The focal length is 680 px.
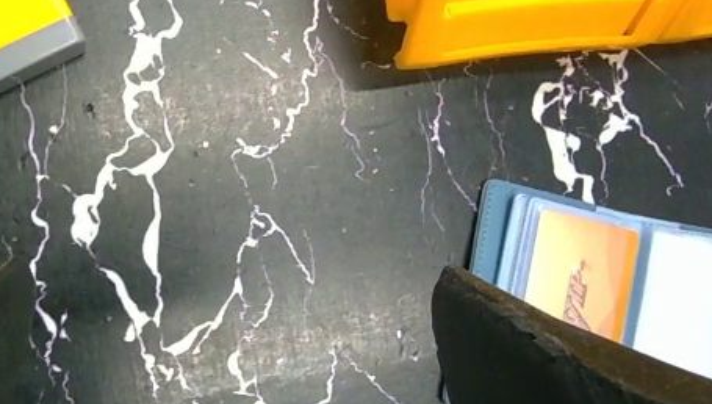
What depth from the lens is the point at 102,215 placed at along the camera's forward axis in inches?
10.23

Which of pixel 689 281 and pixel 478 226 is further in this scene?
pixel 689 281

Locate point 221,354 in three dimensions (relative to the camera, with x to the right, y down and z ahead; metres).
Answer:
(-0.056, 0.064, 0.277)

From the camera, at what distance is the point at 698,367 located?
338 millimetres

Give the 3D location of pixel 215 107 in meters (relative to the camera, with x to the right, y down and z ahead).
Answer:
(-0.059, -0.040, 0.277)

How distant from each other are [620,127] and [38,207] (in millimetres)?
271

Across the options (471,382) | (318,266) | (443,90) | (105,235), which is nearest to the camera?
(471,382)

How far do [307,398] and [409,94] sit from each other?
0.459 feet

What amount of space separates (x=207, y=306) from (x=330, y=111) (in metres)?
0.098

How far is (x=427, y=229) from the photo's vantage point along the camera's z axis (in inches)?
12.27

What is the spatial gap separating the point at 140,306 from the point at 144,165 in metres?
0.057

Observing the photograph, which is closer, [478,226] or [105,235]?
[105,235]

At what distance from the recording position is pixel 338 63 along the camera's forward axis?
0.975 feet

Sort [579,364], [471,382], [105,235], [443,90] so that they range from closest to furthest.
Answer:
[579,364] → [471,382] → [105,235] → [443,90]

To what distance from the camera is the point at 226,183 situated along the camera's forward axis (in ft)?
0.914

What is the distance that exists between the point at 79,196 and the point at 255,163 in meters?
0.074

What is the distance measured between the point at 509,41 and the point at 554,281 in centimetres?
10.8

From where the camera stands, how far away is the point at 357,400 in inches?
11.76

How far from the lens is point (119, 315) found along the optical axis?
0.262 m

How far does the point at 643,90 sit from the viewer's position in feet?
1.162

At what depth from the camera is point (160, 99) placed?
269mm

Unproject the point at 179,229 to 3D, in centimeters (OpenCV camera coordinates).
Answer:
(-7.3, 1.1, 27.1)

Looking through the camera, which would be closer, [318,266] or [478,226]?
[318,266]
